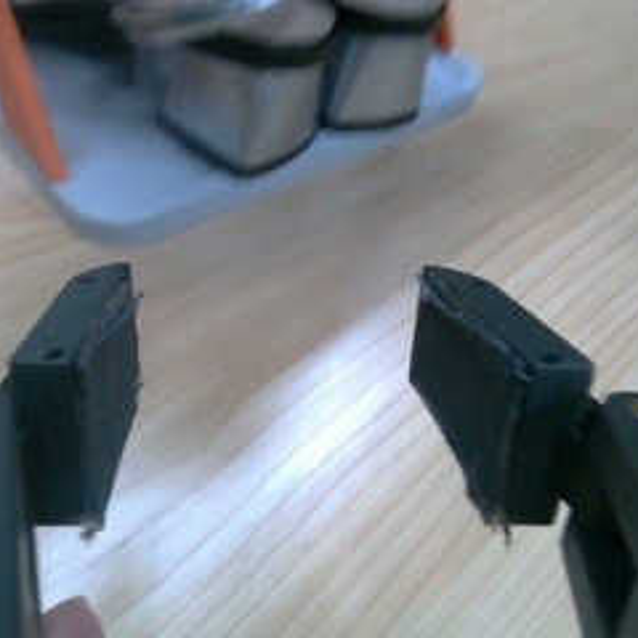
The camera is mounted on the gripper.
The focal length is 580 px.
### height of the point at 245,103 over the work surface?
0.040 m.

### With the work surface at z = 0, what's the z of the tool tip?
0.073 m.

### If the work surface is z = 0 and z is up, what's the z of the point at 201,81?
0.040 m.

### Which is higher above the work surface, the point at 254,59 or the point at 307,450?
The point at 254,59.

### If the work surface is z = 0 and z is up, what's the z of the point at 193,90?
0.035 m.

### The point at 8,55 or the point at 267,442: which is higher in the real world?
The point at 8,55.

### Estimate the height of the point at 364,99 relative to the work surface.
0.029 m.

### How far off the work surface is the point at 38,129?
0.028 m.

